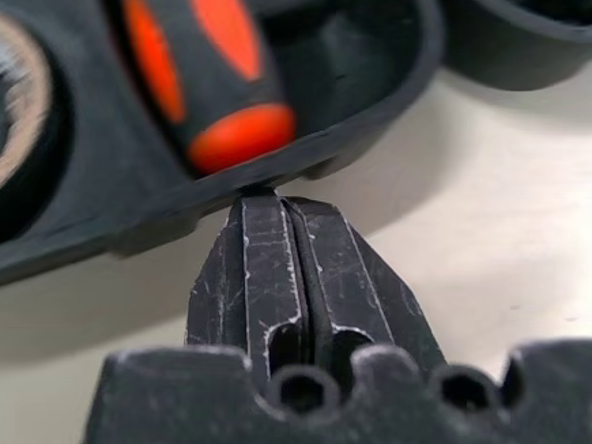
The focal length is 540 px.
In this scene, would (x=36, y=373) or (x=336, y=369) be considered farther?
(x=36, y=373)

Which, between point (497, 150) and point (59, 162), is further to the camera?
point (497, 150)

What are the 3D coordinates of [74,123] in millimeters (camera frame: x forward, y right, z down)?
(102, -43, -19)

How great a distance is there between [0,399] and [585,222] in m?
0.132

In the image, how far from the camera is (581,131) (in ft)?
0.463

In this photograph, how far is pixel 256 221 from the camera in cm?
8.7

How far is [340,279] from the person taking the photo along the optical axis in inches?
2.81

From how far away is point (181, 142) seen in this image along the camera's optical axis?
0.357 feet

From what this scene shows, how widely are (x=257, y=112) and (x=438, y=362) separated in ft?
0.205

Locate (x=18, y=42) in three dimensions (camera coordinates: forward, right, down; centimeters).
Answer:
(9.9, -5.4, -3.5)

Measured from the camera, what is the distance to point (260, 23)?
127 mm

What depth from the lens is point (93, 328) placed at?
10.5cm

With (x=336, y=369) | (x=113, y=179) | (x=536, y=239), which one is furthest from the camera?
(x=536, y=239)

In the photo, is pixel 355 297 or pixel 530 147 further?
pixel 530 147

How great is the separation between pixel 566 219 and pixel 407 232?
0.039 metres

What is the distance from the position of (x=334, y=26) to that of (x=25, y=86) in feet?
0.245

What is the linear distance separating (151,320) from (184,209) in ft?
0.092

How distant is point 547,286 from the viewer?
0.125 m

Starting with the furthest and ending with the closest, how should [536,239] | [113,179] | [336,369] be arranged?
[536,239]
[113,179]
[336,369]

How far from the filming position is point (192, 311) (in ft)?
0.230

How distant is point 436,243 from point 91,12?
0.296ft

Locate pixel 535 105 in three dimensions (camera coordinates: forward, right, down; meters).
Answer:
(0.142, 0.061, -0.030)

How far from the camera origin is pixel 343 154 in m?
0.109
